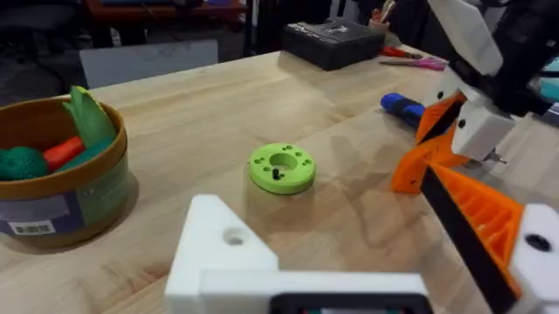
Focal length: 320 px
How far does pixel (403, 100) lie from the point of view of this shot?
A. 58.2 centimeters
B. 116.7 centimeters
A
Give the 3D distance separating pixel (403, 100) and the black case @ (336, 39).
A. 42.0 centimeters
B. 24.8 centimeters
B
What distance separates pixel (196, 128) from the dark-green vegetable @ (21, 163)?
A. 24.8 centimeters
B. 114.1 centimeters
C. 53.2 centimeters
A
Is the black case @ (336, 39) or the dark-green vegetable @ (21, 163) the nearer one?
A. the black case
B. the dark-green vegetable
B
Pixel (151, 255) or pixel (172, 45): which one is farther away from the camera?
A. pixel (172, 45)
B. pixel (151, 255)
A
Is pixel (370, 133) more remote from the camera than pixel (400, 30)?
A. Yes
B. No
B
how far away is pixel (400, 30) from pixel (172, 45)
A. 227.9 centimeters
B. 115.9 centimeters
B
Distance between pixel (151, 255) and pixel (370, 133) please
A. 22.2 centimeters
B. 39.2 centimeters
B
